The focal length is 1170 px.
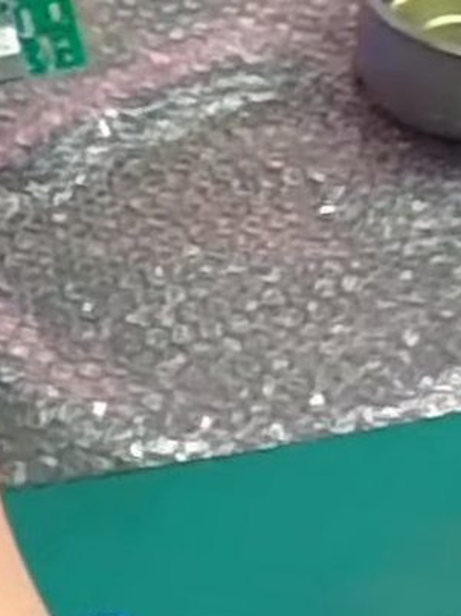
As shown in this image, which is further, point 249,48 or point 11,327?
point 249,48

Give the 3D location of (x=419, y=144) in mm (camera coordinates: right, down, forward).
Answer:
(87, -76, 539)

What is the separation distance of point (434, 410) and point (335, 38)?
0.685ft

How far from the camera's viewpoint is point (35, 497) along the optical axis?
1.422 ft

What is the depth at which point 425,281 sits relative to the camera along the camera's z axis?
0.501m

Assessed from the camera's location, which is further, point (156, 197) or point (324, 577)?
point (156, 197)

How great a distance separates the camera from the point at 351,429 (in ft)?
1.515

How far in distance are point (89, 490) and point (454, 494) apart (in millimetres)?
139

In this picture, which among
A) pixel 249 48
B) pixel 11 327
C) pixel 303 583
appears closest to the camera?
pixel 303 583

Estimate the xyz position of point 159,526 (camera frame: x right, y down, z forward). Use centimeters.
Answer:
(-2.6, 8.1, 43.4)

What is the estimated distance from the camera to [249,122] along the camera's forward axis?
54.4 cm

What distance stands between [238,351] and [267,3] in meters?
0.204

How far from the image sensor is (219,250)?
504mm

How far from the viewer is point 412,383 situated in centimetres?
47.2

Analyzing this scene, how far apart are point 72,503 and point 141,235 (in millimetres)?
129

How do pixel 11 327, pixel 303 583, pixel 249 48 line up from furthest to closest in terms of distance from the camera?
pixel 249 48 → pixel 11 327 → pixel 303 583

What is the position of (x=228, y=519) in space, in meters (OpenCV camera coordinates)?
(-0.001, 0.079, 0.439)

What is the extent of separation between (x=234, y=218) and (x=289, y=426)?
0.339ft

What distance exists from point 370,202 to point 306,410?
0.360 ft

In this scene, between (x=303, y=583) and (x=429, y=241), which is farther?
(x=429, y=241)

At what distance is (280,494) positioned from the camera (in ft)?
1.461

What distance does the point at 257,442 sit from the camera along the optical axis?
0.457 meters

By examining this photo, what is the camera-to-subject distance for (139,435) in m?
0.452
